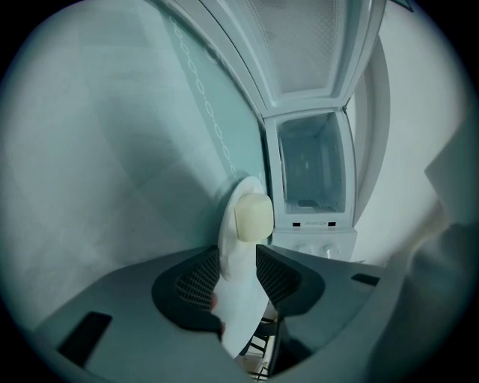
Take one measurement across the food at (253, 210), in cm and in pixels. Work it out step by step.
Physical size ≈ 6.5 cm
Edges: (253, 193), (253, 241)
Size in the image = 241 − 193 = 48 px
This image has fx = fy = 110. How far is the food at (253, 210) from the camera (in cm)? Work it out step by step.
Distance = focal length × physical size / size in the image = 110 × 6.5 / 48 = 14.9 cm
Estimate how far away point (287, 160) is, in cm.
52.8
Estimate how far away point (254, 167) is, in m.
0.25
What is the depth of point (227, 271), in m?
0.09
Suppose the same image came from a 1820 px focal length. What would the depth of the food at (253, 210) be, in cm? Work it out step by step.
Distance = focal length × physical size / size in the image = 1820 × 6.5 / 48 = 246.5 cm
